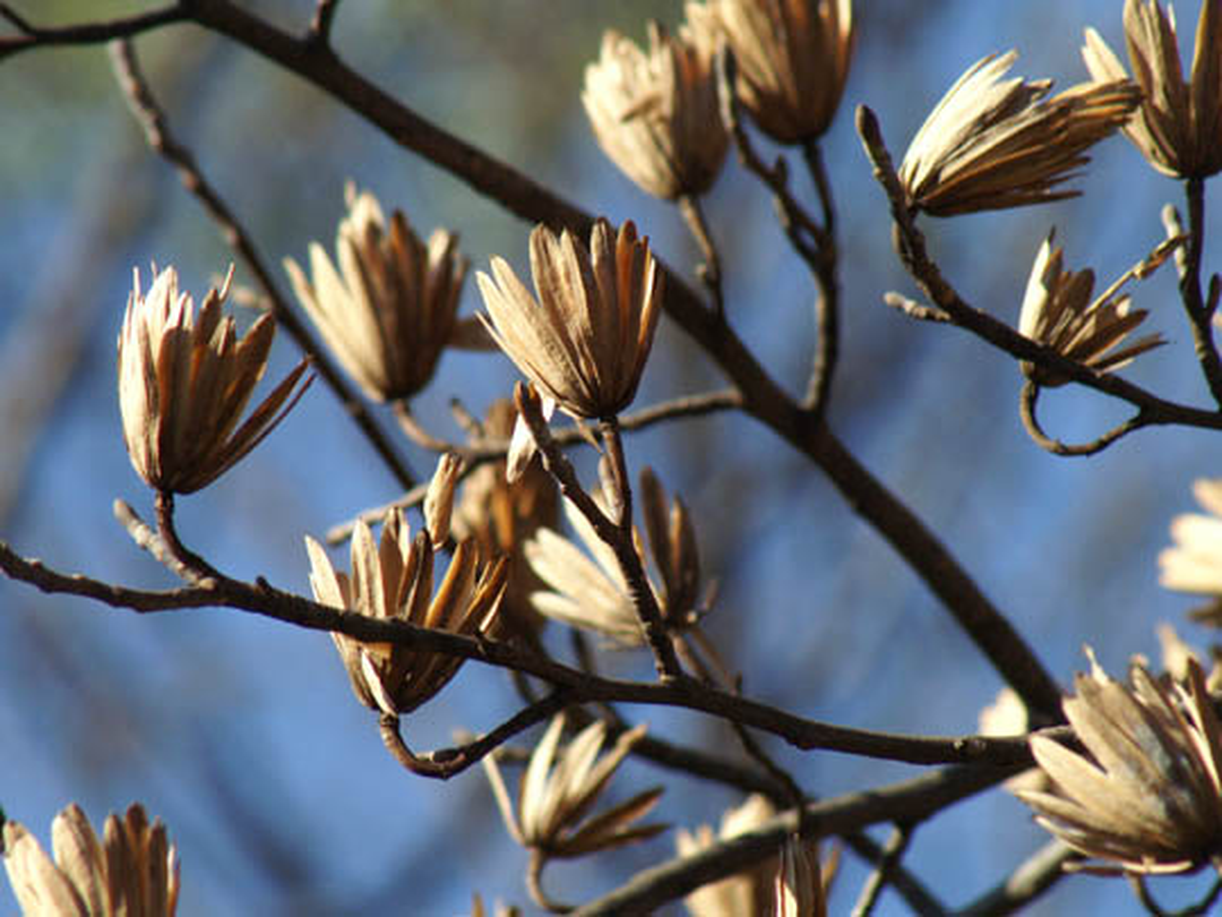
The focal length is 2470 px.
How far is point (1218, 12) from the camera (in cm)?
47.2
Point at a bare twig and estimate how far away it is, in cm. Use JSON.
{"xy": [784, 827], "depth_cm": 52.7}
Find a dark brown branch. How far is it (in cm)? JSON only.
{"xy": [243, 245], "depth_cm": 59.2}
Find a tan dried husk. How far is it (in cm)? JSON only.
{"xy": [508, 521], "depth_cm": 57.3}
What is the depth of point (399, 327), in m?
0.579
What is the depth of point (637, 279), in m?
0.429
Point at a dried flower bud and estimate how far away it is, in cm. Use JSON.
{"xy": [1008, 141], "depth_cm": 46.0}
